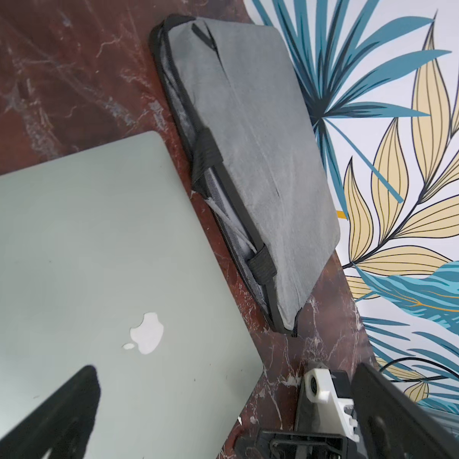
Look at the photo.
end-effector offset to the grey fabric at <240, 82> (millimetres) = 19 to the right, then 96 up, then 313 forward
